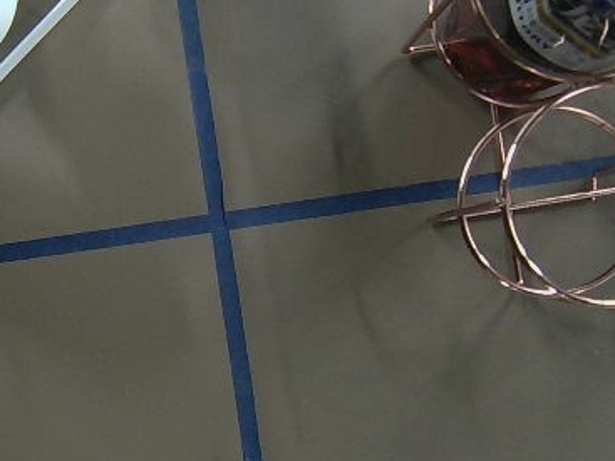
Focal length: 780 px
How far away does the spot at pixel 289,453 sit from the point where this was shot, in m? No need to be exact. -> Roughly 0.41 m
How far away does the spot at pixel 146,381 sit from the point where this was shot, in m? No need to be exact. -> Roughly 0.41 m
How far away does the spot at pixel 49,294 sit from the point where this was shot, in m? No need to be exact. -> Roughly 0.40 m
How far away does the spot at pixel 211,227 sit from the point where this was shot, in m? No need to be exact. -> Roughly 0.41 m
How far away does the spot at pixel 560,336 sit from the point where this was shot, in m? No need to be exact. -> Roughly 0.43 m
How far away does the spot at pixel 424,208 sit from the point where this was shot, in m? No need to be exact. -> Roughly 0.42 m
